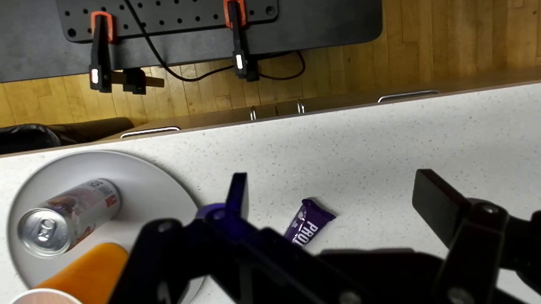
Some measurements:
(1) Planning a pinch grasp on the silver can: how wide is it (millimetres)? Number only.
Solution: 54
(2) From this vantage point, how far off is the purple protein bar at (312, 218) (millimetres)? Number only.
Solution: 405
(3) If I'm looking through this camera, how far away is the silver can (millimetres)? Number only.
Solution: 307
